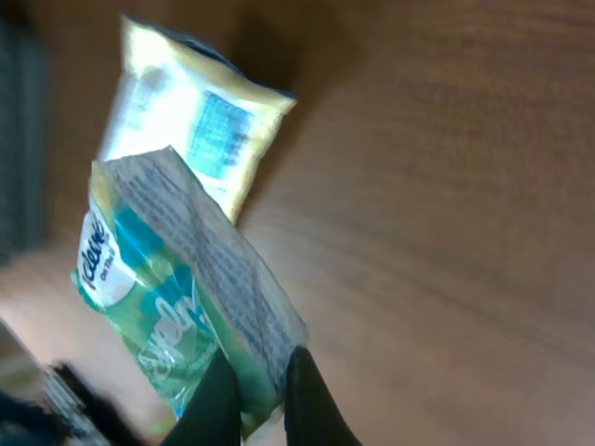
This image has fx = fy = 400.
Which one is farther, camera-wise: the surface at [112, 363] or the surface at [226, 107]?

The surface at [112, 363].

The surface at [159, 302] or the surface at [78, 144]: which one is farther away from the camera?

The surface at [78, 144].

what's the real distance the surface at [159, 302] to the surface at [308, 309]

0.211 metres.

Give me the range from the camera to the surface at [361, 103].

0.257 metres.

